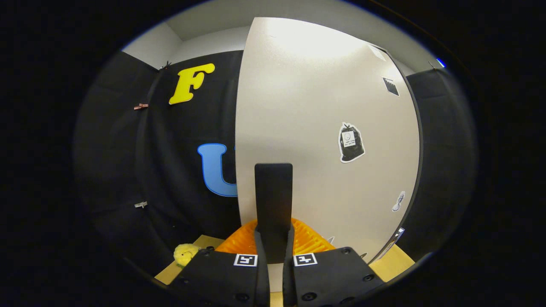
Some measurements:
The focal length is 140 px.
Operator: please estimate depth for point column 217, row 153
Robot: Roughly 59.6cm
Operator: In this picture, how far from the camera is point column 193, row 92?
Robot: Roughly 56.8cm
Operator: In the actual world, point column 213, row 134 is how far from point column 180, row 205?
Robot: Roughly 48.1cm
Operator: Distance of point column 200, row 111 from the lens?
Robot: Roughly 58.3cm
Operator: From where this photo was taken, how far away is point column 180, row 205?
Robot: Roughly 59.0cm
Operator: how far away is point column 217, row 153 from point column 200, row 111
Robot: Roughly 26.3cm
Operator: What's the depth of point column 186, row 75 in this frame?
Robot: Roughly 54.8cm
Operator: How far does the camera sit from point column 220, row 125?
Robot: Roughly 59.5cm
